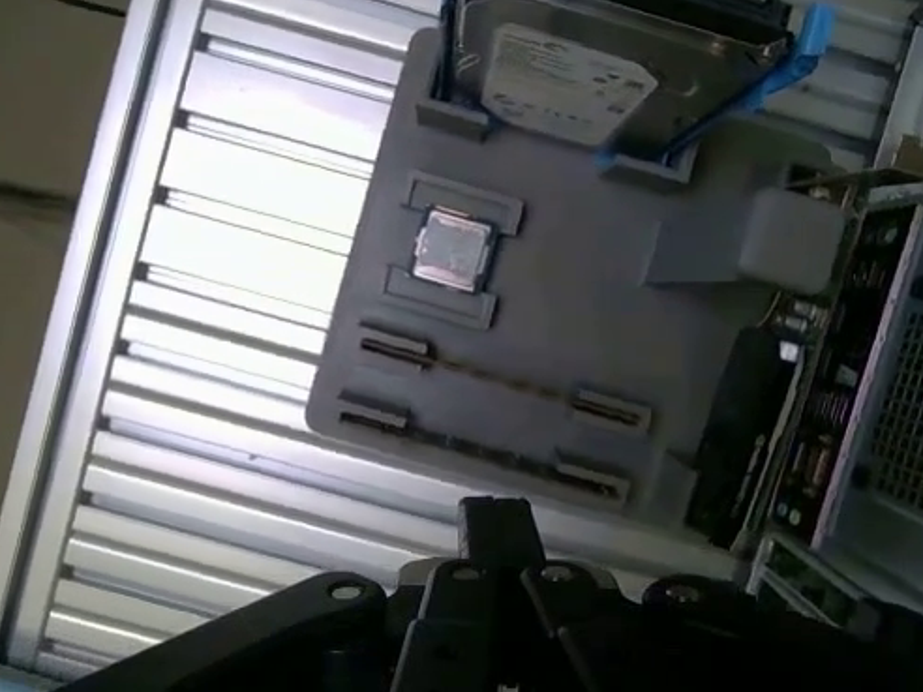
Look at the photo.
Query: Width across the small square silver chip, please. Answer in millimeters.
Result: 35 millimeters
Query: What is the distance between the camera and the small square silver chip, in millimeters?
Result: 352 millimeters
